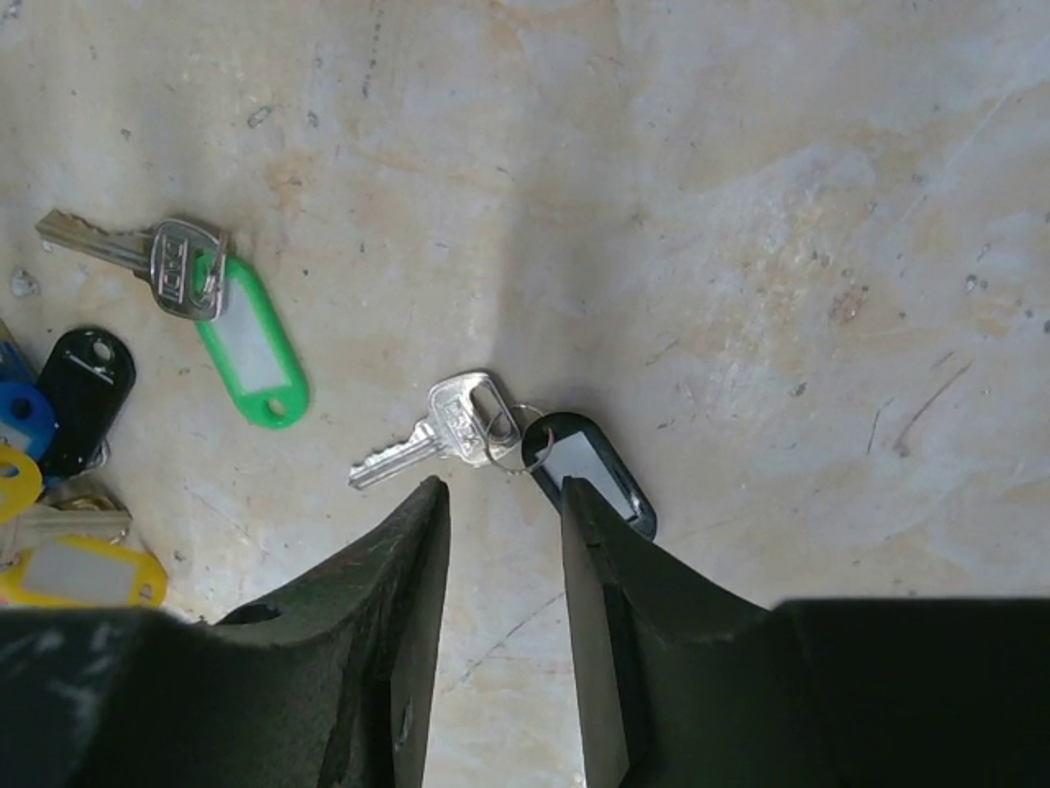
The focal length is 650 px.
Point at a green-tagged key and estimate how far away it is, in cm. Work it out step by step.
Location: (246, 340)
Opposite edges: (225, 298), (288, 424)
Apparent size = √((288 − 225)² + (424 − 298)²) = 141 px
Physical size ≈ 3.7 cm
Depth = focal length × physical size ÷ apparent size = 650 × 3.7 ÷ 141 = 17.1 cm
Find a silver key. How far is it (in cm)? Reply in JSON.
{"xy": [161, 253], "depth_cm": 16.0}
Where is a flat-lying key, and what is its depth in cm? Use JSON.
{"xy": [453, 427], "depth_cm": 17.2}
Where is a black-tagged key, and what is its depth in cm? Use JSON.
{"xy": [86, 381], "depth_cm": 17.7}
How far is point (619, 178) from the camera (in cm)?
14.3
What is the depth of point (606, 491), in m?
0.170
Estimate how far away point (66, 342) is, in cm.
17.4
